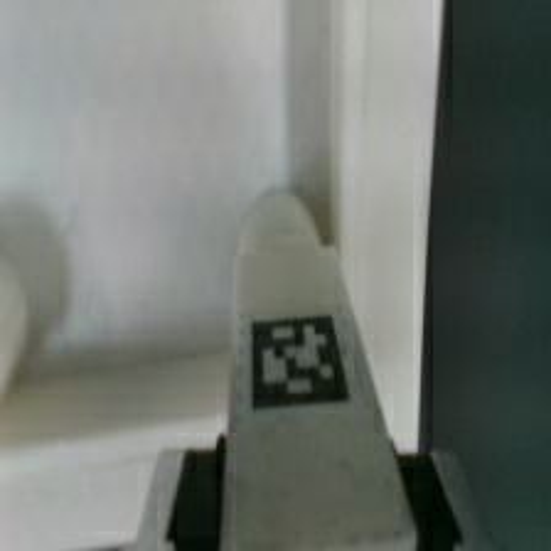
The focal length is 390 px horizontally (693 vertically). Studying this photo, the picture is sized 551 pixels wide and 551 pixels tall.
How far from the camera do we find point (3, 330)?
13.5cm

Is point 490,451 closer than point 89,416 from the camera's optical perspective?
No

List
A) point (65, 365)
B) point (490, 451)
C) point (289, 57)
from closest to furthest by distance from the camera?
point (289, 57), point (65, 365), point (490, 451)

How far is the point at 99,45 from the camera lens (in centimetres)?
13.1

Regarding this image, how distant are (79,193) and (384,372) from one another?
0.11 metres

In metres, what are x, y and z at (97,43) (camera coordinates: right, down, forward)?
(-0.061, -0.043, 0.130)

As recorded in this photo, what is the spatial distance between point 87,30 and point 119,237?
0.135 ft

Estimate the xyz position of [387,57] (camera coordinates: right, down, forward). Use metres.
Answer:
(0.030, -0.034, 0.110)

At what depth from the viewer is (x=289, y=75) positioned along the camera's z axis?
0.442ft

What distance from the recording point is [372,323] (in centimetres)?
12.8

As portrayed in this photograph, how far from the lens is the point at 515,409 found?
172 mm

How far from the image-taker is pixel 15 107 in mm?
134

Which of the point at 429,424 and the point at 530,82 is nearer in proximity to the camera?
the point at 530,82

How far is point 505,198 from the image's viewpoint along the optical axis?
0.15 meters

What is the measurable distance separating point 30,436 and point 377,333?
0.12 metres

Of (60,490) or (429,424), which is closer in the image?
(60,490)

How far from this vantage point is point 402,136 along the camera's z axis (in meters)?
0.12

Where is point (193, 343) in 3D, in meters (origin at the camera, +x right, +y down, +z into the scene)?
(-0.035, 0.016, 0.156)

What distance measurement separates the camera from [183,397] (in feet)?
0.47

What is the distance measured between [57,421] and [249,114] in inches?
3.64

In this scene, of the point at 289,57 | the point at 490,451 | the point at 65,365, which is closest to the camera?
the point at 289,57

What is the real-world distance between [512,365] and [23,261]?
198 millimetres
